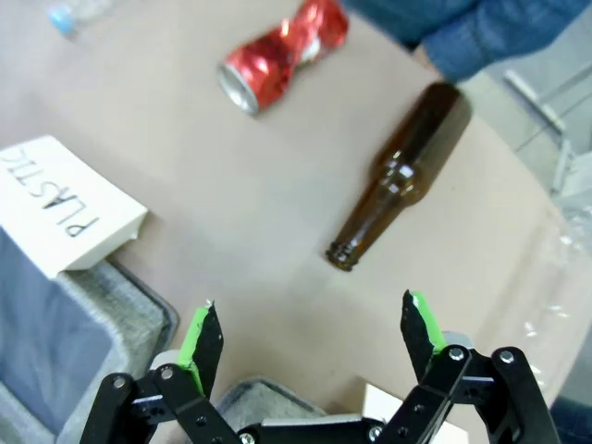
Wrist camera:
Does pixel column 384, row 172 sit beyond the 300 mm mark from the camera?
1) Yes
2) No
2) No

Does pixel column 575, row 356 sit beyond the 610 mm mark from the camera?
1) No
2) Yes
1) No

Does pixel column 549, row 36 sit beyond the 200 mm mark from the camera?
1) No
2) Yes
2) Yes

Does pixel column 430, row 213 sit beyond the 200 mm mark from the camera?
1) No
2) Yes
2) Yes

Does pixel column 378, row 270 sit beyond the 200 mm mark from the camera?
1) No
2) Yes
2) Yes

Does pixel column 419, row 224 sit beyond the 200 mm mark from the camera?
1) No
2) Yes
2) Yes

